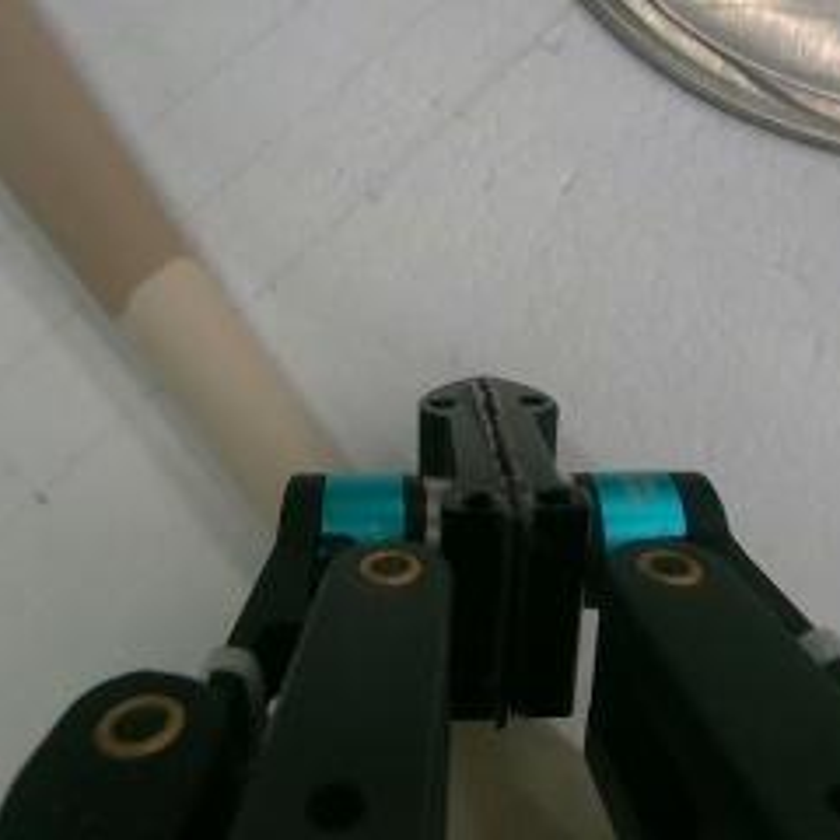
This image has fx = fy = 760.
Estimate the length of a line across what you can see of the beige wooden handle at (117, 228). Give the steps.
True size: about 1.7 cm
Opposite edges: (70, 264), (154, 201)
Size in pixels = sqrt((154 - 70)^2 + (264 - 201)^2) = 105 px
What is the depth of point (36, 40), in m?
0.14
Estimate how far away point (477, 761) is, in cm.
8.7
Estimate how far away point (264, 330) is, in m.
0.12
